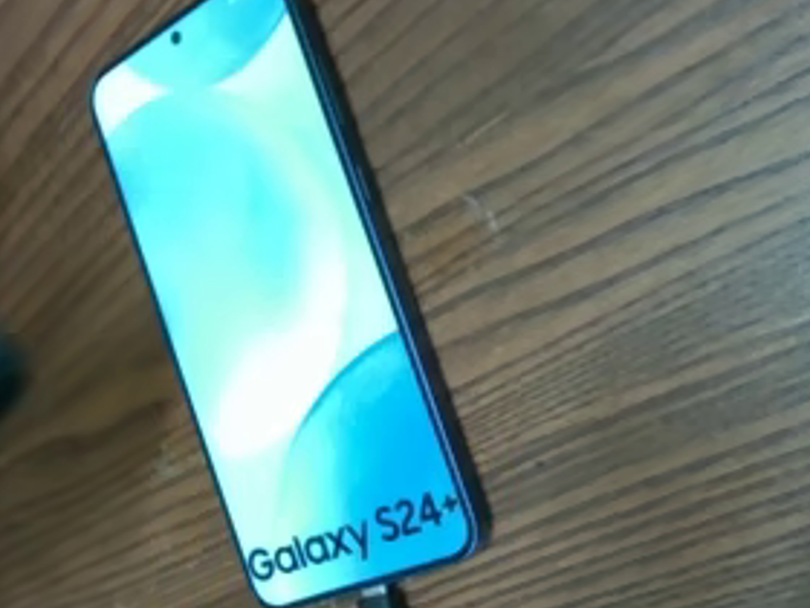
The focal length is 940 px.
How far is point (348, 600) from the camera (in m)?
0.253
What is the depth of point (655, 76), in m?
0.204
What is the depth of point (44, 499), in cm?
29.9
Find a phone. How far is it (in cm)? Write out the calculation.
Position in the image: (337, 458)
Endpoints: (188, 8), (378, 580)
Size in the image = √((378 − 188)² + (580 − 8)²) = 603 px
Physical size ≈ 15.7 cm
Distance from the camera = focal length × physical size ÷ size in the image = 940 × 15.7 ÷ 603 = 24.5 cm
